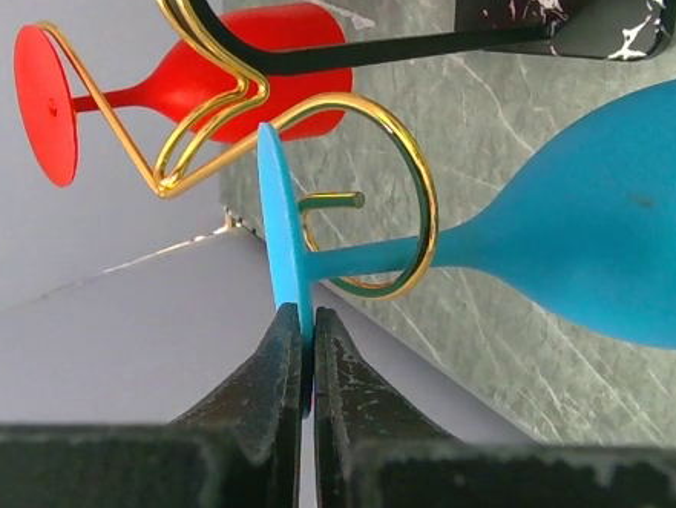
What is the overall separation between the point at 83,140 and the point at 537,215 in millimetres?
557

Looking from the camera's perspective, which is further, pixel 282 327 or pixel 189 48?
pixel 189 48

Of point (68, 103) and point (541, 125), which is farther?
point (541, 125)

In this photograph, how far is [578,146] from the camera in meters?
0.160

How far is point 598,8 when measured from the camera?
0.351 metres

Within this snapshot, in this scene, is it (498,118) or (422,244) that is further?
(498,118)

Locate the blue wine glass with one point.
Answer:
(664, 224)

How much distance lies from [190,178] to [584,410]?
15.02 inches

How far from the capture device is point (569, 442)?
0.490m

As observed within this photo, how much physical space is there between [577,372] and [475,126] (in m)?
0.202

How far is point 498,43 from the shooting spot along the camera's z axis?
34.4 cm

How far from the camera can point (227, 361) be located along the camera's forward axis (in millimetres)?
594

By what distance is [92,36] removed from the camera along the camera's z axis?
1.842 feet

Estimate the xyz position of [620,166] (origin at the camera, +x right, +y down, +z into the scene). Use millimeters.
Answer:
(70, -22, 150)

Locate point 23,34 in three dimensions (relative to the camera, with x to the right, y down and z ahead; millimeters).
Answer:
(-145, -101, 268)

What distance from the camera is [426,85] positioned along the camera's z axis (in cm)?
48.1

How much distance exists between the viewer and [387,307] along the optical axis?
0.599 metres

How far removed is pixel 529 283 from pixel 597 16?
0.265 metres
